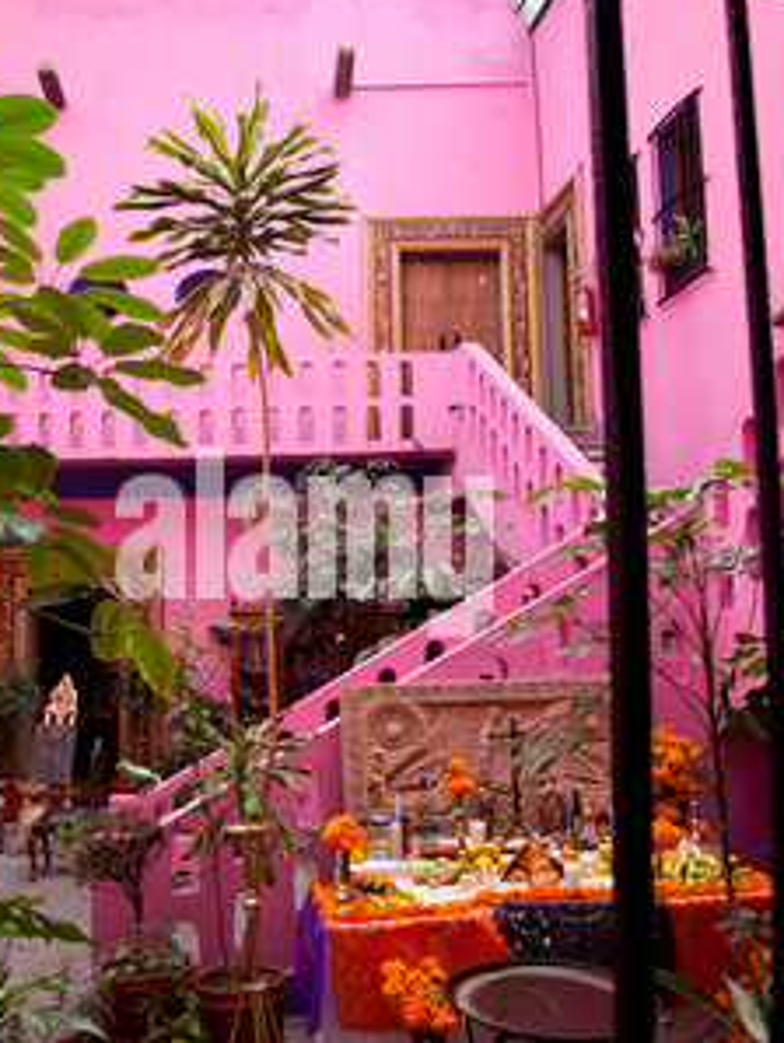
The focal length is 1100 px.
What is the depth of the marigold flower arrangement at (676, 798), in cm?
320.3
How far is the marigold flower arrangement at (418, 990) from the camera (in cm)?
355.7
